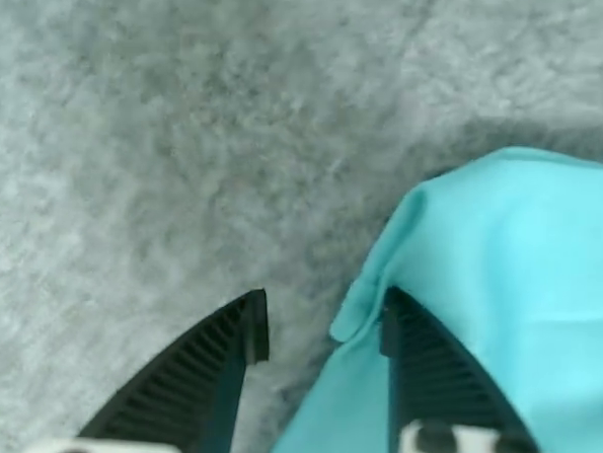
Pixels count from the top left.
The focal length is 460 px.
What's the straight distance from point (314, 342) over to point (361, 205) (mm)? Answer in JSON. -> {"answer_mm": 42}
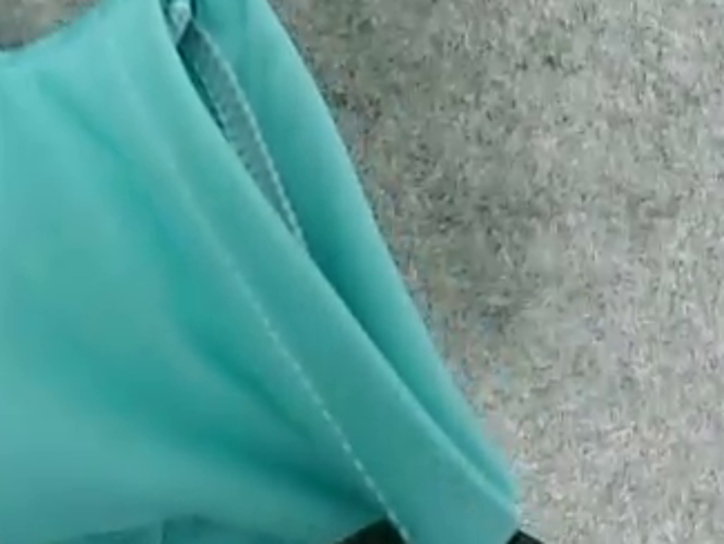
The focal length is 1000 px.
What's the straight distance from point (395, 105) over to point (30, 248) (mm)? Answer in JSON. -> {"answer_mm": 97}
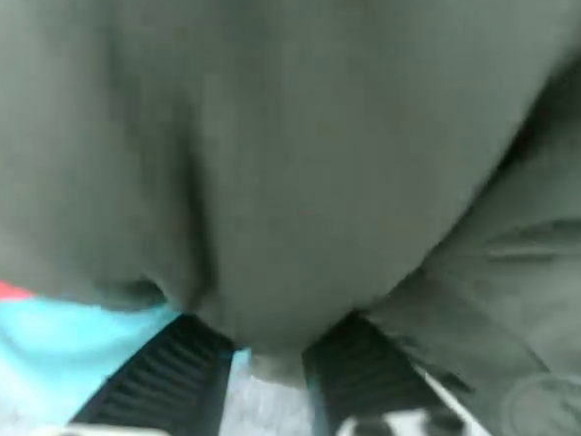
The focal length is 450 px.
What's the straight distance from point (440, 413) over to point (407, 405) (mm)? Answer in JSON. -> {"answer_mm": 6}
